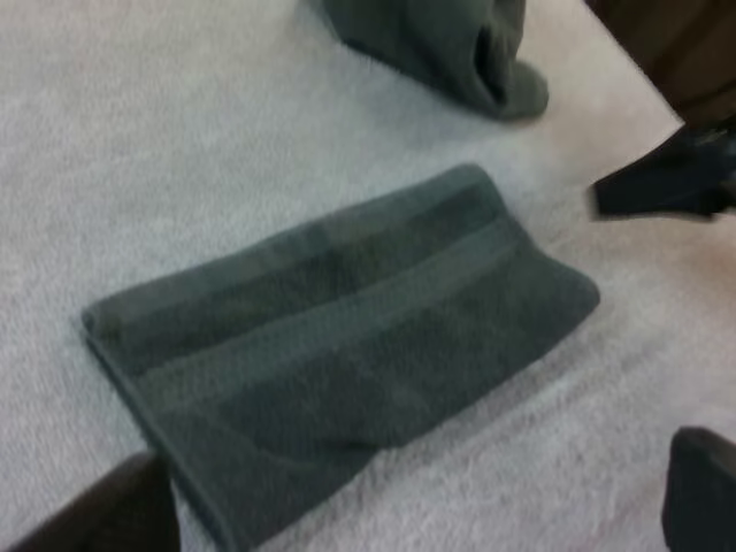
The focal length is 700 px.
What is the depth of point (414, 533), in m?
0.34
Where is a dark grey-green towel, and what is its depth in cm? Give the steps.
Position in the image: (288, 359)
Opposite edges: (285, 232), (420, 434)
Span in pixels = sqrt((420 - 285)**2 + (434 - 232)**2) = 243 px
Real span ~ 13.3 cm
Depth = focal length * real span / span in pixels = 700 * 13.3 / 243 = 38.3 cm
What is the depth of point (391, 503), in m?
0.34
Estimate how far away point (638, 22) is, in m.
1.24
